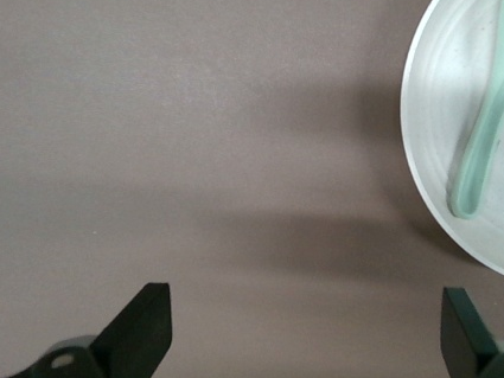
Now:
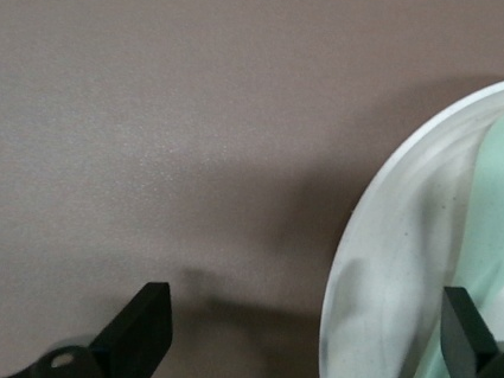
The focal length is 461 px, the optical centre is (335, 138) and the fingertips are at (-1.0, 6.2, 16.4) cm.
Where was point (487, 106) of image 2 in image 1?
out of view
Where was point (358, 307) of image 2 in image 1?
[424, 102]
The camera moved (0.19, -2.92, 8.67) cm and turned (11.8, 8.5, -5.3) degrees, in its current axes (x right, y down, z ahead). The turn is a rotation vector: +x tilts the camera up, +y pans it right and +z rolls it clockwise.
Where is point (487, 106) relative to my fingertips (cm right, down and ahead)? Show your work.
Same point in image 1: out of view, so can't triangulate
Depth ≈ 17.9 cm
Right of the camera = (x − centre x) × depth ÷ focal length = (487 − 335) × 17.9 ÷ 461 = 5.9 cm
Down from the camera = (y − centre y) × depth ÷ focal length = (106 − 138) × 17.9 ÷ 461 = -1.2 cm
From the fingertips = (right, down, depth) − fingertips = (5.9, -1.2, 17.9) − (-1.0, 6.2, 16.4) = (6.9, -7.4, 1.5) cm
Would the fingertips close on that exact spot? no
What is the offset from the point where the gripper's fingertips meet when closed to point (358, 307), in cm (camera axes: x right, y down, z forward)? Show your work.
Same point in image 1: (424, 102)
Lens distortion: small
With the camera's turn undone = (424, 102) rotated by (-11.8, -8.5, 5.3) degrees = (353, 202)
Parallax in y = 202 − 307 = -105 px
Pixels from centre = 202 − 138 = 64 px
Depth = (focal length × move down − pixels from centre × move ahead) ÷ parallax = (461 × (-2.92) − 64 × 8.67) ÷ (-105) = (-1346.12 − 554.88) ÷ (-105) = -1901 ÷ (-105) = 18.1 cm
Right of the camera = (x − centre x) × depth ÷ focal length = (358 − 335) × 18.1 ÷ 461 = 0.9 cm
Down from the camera = (y − centre y) × depth ÷ focal length = (307 − 138) × 18.1 ÷ 461 = 6.6 cm
From the fingertips = (right, down, depth) − fingertips = (0.9, 6.6, 18.1) − (-1.0, 6.2, 16.4) = (1.9, 0.4, 1.7) cm
Would the fingertips close on that exact spot? no
